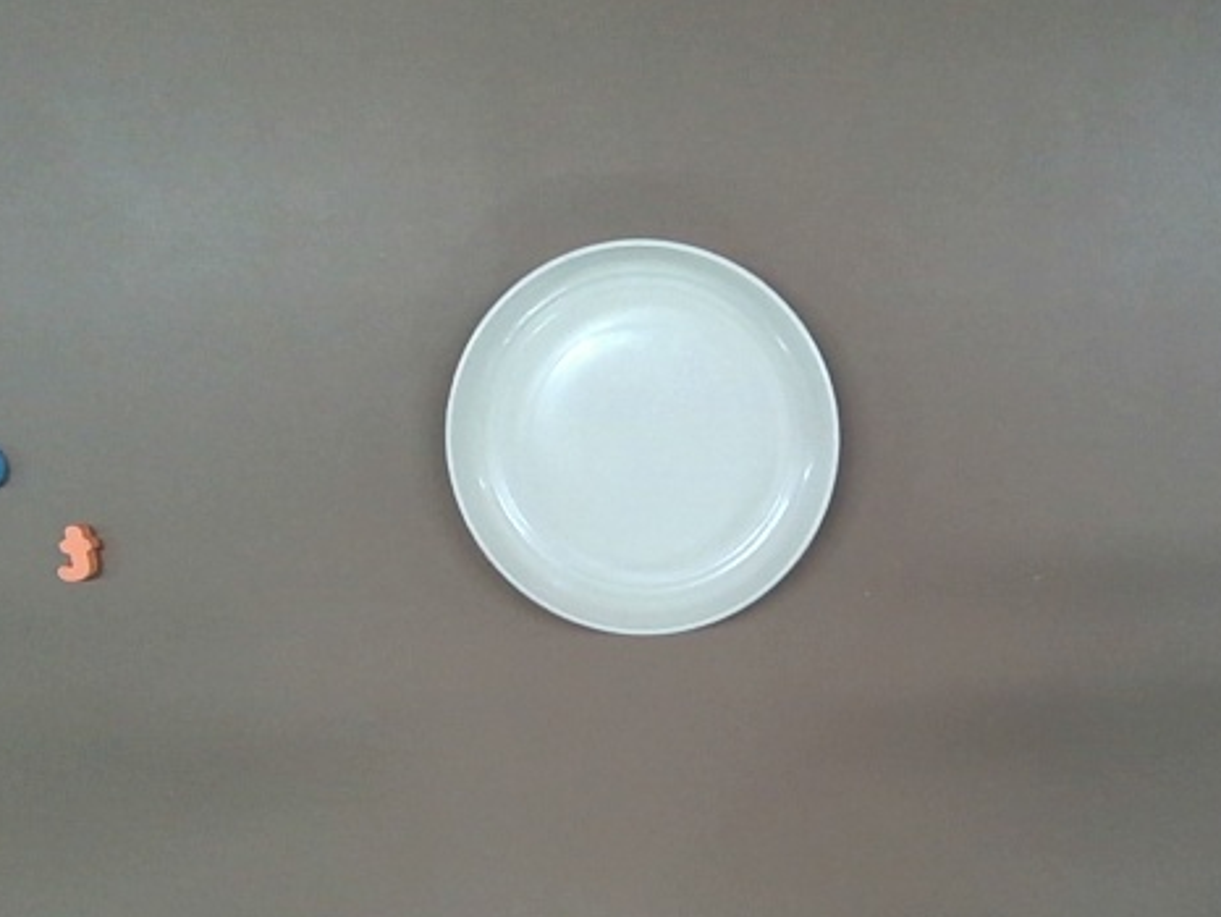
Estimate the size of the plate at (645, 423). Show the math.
Actual size ≈ 19.8 cm
Opposite edges: (446, 437), (837, 437)
Apparent size = 837 - 446 = 391 px
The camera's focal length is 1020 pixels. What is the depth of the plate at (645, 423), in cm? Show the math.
Distance from the camera = focal length × actual size / apparent size = 1020 × 19.8 / 391 = 51.7 cm
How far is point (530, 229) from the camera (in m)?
0.511
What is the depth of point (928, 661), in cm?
56.2
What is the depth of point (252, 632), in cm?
56.0
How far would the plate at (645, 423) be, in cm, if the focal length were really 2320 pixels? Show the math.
Distance from the camera = focal length × actual size / apparent size = 2320 × 19.8 / 391 = 117.5 cm
